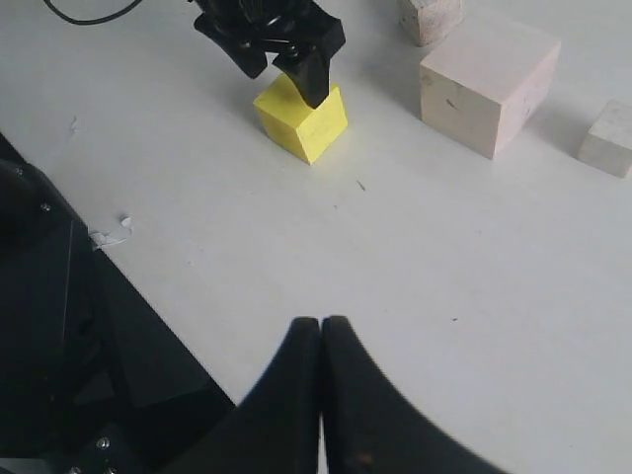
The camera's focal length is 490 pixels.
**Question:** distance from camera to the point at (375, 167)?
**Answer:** 47.7cm

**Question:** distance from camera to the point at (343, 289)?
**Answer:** 42.6cm

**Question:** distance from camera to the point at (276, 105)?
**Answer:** 46.1cm

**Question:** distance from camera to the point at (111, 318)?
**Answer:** 52.5cm

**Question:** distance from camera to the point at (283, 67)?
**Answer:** 39.2cm

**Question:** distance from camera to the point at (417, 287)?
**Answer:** 41.1cm

